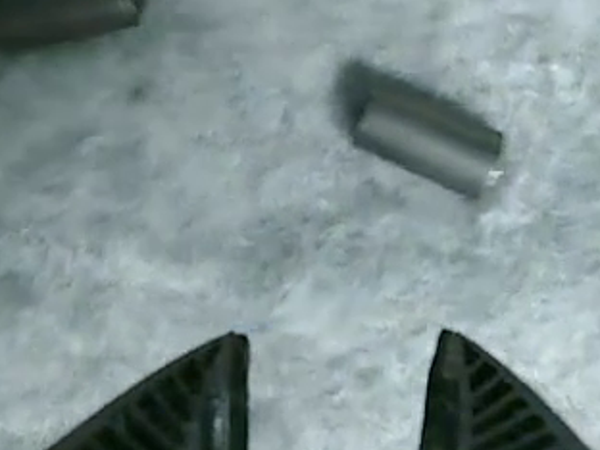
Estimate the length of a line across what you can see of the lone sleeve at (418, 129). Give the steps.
True size: about 4.3 cm
Edge pixels: (335, 91), (494, 164)
Size in the image = sqrt((494 - 335)^2 + (164 - 91)^2) = 175 px
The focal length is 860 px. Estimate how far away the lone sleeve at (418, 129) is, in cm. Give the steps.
Distance from the camera = focal length * true size / size in the image = 860 * 4.3 / 175 = 21.1 cm
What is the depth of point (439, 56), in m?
0.214
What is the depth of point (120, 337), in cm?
21.4
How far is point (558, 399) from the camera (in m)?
0.214
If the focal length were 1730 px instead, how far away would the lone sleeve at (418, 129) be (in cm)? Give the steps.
Distance from the camera = focal length * true size / size in the image = 1730 * 4.3 / 175 = 42.5 cm
